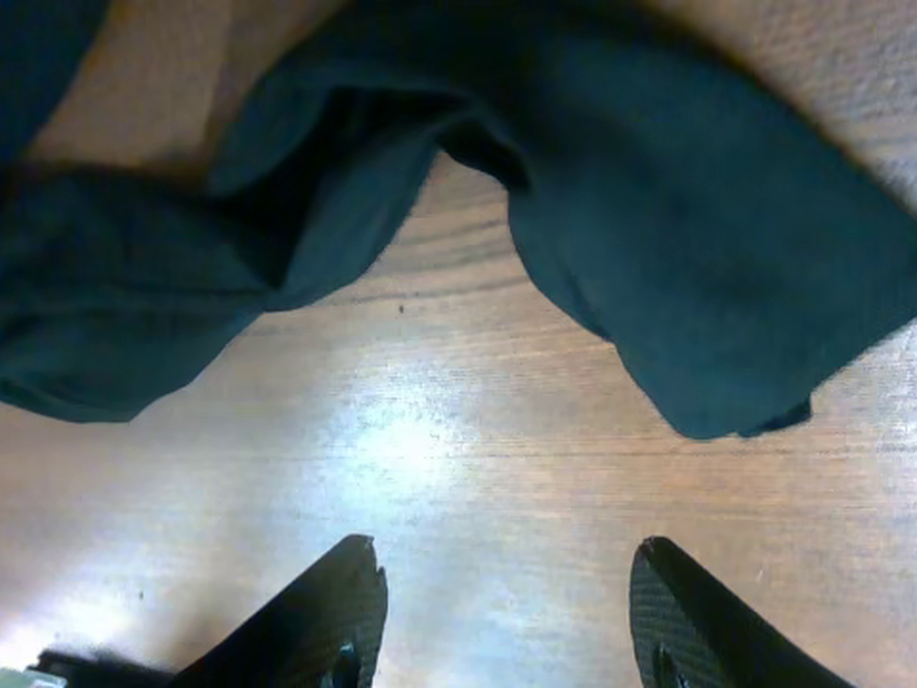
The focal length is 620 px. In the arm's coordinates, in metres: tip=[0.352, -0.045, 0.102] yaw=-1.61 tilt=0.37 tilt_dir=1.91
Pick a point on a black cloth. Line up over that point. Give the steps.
Black cloth: pixel (715, 241)
Going straight down, the gripper lands at: (628, 285)
Offset right in the image ≈ 0.021 m
Offset up in the image ≈ 0.015 m
Image right, in the arm's axes = (cos(yaw), sin(yaw)) = (cos(-1.61), sin(-1.61)) = (-0.039, -0.999)
Image up, in the arm's axes = (-sin(yaw), cos(yaw)) = (0.999, -0.039)
Move = offset right * image right + offset up * image up = 0.021 * (-0.039, -0.999) + 0.015 * (0.999, -0.039) = (0.014, -0.022) m
Target = tip + move = (0.352, -0.045) + (0.014, -0.022) = (0.366, -0.067) m
Distance to move = sqrt(0.014^2 + (-0.022)^2) = 0.026 m
Lined up already (within 0.02 m)? 0.026 >= 0.02, so no
